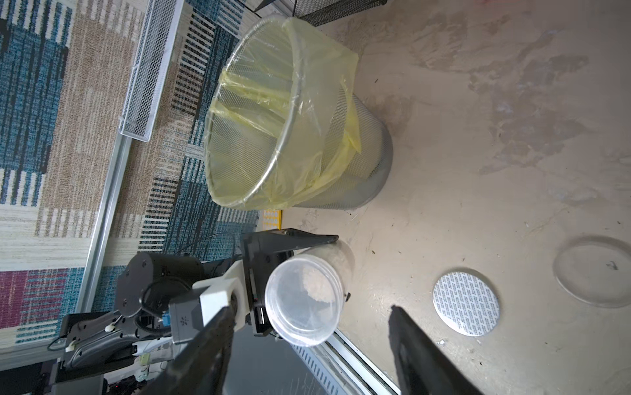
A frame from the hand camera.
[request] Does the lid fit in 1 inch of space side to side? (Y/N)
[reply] N
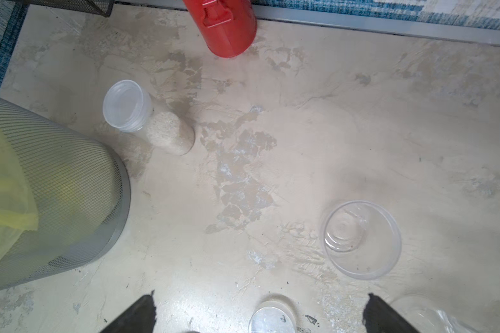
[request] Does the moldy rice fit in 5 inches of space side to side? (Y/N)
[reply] Y
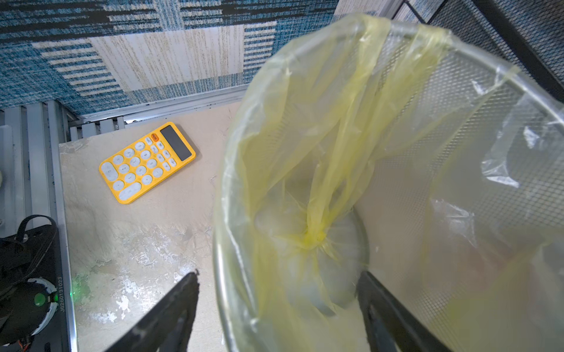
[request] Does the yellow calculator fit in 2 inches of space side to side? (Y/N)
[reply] N
